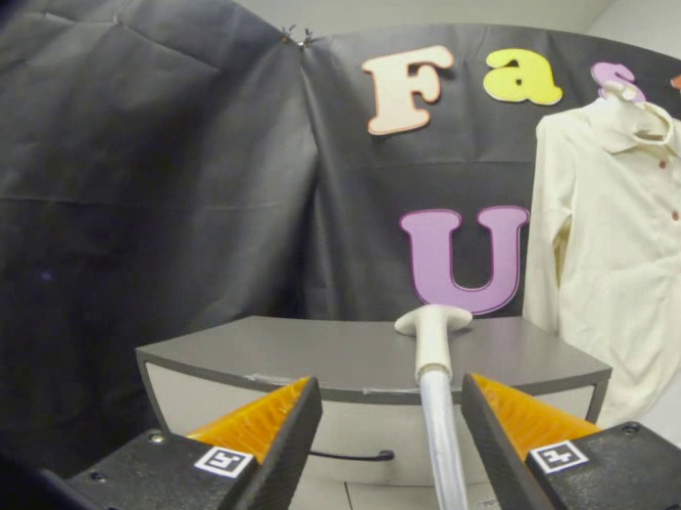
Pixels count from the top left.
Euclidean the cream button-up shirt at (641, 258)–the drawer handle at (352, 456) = 45.7cm.
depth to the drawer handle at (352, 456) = 24.1cm.
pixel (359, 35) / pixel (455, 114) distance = 50.4cm.
